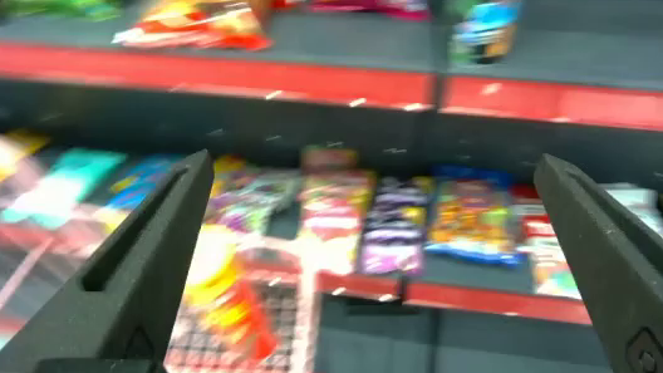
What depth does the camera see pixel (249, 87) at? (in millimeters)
514 millimeters

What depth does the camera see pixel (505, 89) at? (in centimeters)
44.7 centimeters

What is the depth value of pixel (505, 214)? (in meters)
0.804 meters

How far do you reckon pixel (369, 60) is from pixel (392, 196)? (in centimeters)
44.9 centimeters

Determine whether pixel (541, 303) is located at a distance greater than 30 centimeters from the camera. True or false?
true

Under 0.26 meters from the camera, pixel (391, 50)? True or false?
false

